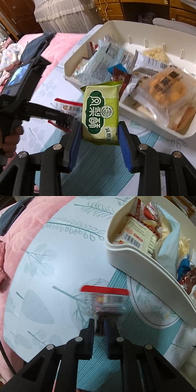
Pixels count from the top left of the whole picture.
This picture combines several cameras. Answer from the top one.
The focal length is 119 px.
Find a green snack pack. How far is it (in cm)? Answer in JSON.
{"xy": [101, 111], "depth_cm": 11.9}
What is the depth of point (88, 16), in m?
1.234
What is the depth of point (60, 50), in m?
0.777
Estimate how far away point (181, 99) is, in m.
0.157
